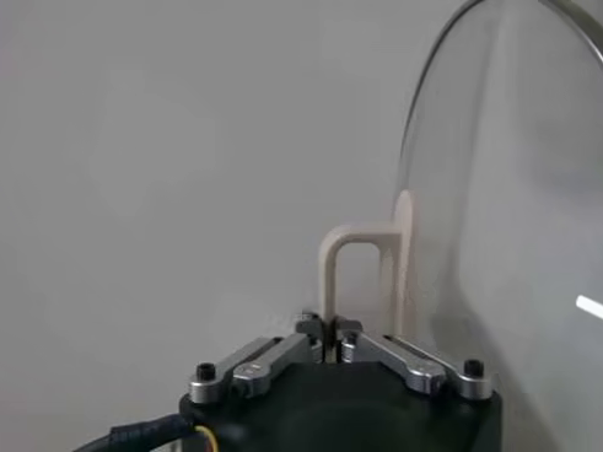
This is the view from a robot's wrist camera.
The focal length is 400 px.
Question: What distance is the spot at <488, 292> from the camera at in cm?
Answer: 44.8

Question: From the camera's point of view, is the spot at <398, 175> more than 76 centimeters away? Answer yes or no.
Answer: No.

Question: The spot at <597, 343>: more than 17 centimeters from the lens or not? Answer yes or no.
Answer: Yes.

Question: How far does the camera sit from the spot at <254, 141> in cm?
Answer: 56.5

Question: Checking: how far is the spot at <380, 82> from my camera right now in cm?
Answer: 53.0

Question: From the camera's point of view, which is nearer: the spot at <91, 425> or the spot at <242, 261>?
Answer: spot at <242, 261>

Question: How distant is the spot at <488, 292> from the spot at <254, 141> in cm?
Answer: 35.5

